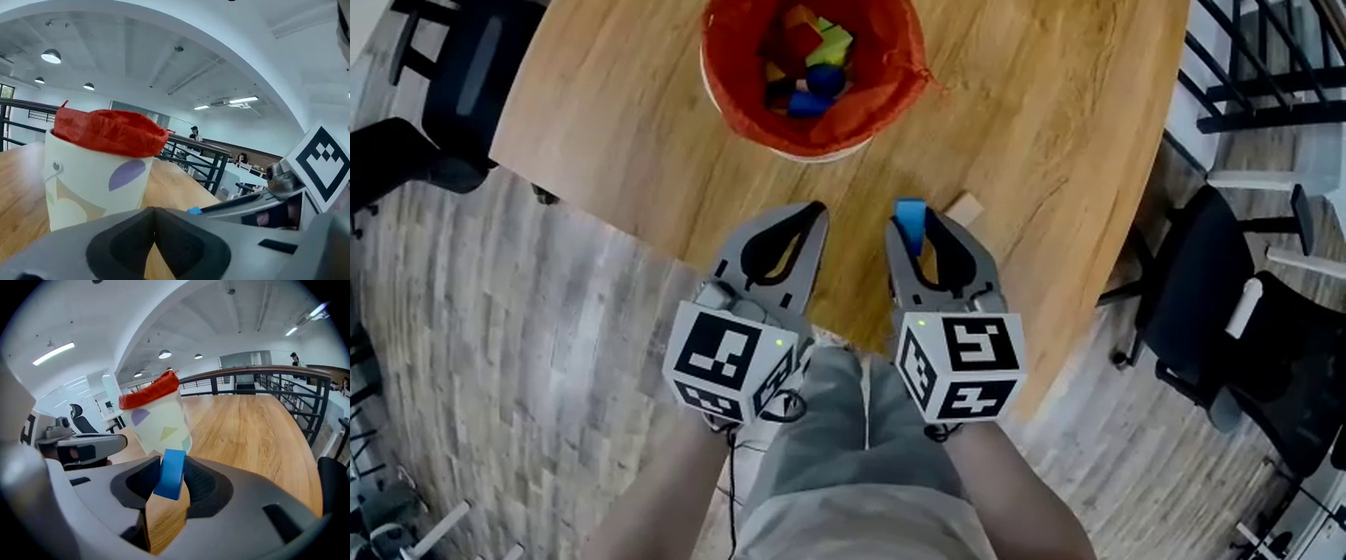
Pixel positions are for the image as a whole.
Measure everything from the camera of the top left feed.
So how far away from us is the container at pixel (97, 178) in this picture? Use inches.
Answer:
roughly 4.1 inches
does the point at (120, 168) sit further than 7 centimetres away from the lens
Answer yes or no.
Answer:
yes
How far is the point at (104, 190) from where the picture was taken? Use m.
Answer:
roughly 0.108 metres
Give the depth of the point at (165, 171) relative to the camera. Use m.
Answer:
roughly 0.742 metres
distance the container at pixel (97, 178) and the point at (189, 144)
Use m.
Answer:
roughly 1.108 metres
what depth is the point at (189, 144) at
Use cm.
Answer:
roughly 118.9 centimetres
